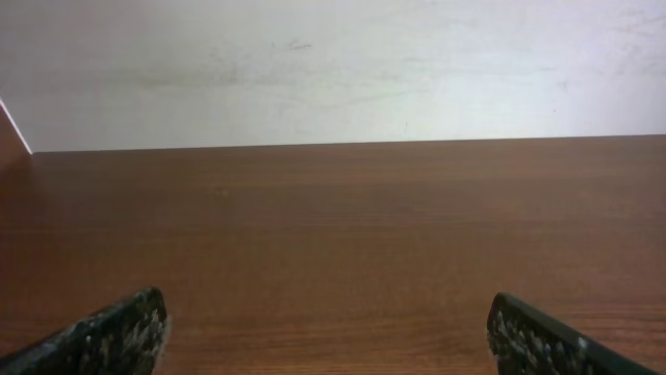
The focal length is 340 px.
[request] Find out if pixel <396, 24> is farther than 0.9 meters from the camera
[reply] no
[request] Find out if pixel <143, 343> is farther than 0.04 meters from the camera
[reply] yes
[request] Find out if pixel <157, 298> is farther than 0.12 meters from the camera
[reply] no
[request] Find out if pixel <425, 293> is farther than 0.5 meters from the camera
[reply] no
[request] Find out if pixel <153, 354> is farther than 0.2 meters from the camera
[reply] no
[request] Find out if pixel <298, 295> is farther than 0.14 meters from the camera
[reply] yes
